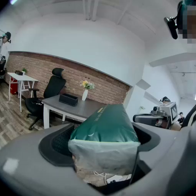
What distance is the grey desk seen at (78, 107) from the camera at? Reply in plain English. Looking through the camera, the grey desk seen at (78, 107) is about 70.1 centimeters away.
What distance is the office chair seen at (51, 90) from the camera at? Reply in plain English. Looking through the camera, the office chair seen at (51, 90) is about 101.8 centimeters away.
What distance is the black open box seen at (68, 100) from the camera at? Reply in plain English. Looking through the camera, the black open box seen at (68, 100) is about 64.0 centimeters away.
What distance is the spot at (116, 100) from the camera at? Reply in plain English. Looking through the camera, the spot at (116, 100) is about 140.9 centimeters away.
